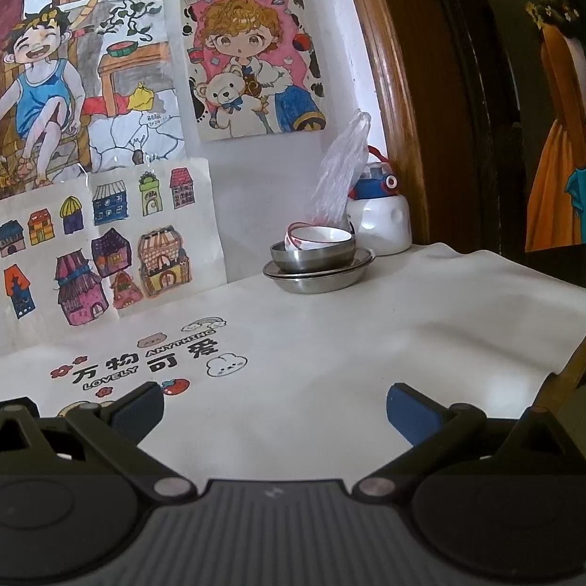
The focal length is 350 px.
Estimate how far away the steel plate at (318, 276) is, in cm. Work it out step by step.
Real size ≈ 13.4 cm
Opposite edges: (273, 280), (367, 266)
Size in pixels = √((367 − 273)² + (280 − 266)²) = 95 px
Depth = focal length × real size ÷ size in pixels = 350 × 13.4 ÷ 95 = 49.4 cm
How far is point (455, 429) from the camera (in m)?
0.069
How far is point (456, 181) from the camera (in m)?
0.626
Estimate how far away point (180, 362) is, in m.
0.361
